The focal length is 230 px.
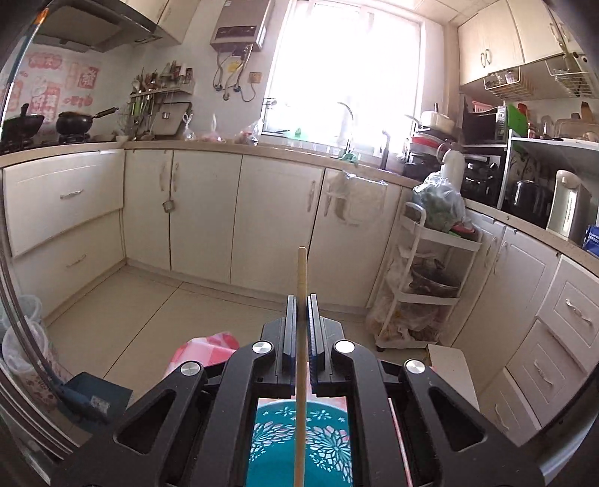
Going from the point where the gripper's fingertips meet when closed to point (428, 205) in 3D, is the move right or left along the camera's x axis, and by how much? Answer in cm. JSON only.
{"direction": "right", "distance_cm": 50.1}

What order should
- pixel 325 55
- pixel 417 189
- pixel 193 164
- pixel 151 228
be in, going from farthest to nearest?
pixel 325 55, pixel 151 228, pixel 193 164, pixel 417 189

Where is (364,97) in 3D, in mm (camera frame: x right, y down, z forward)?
(466, -1018, 1338)

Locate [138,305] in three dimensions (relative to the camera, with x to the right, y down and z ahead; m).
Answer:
(-0.806, 0.312, 0.937)

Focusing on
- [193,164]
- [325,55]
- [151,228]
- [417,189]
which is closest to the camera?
[417,189]

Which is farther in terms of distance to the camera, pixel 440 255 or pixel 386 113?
pixel 386 113

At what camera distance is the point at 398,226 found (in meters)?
1.005

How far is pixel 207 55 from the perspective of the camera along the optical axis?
45.43 inches

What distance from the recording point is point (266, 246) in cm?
109.5

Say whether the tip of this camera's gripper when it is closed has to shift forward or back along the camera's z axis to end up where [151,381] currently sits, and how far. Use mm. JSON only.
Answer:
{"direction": "forward", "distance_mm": 473}

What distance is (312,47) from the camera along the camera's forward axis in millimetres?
1218

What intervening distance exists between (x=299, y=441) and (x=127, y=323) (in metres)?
1.097

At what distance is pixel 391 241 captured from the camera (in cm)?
104.3

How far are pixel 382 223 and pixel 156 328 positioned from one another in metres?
1.147

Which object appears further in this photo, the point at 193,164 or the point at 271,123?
the point at 271,123

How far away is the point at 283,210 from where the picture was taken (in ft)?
3.377

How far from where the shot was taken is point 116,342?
2.247 ft

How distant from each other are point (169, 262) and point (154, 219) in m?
0.257

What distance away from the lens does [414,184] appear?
0.952 meters

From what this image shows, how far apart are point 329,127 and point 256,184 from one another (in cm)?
78.5

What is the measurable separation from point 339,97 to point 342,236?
40.37 inches

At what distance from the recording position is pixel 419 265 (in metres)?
0.964

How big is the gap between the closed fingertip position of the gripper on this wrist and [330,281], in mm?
1028

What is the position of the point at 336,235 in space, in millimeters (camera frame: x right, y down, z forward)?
(174, -35, 1046)

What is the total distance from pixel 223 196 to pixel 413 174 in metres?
1.114

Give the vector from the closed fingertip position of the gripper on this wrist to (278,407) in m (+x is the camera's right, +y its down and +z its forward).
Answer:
(-0.015, 0.096, 0.021)

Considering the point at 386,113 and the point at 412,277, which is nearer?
the point at 412,277
